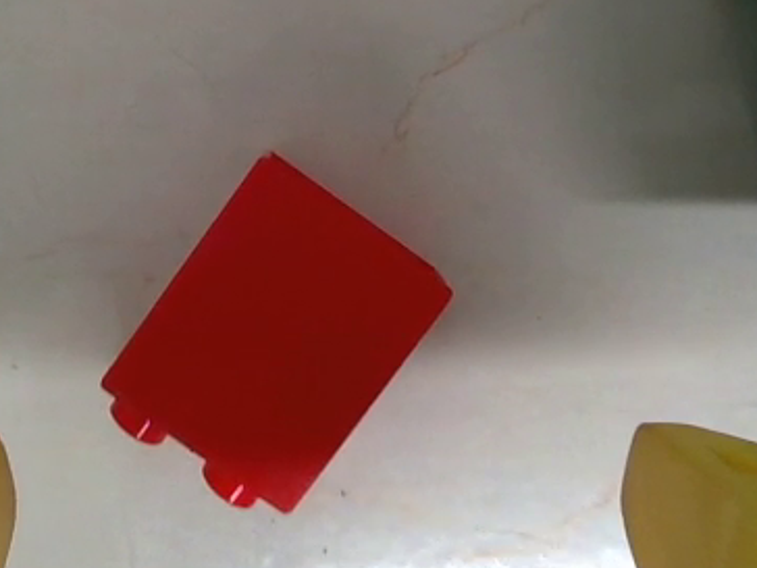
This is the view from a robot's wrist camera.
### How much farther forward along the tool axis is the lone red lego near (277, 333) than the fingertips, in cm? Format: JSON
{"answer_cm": 1.8}

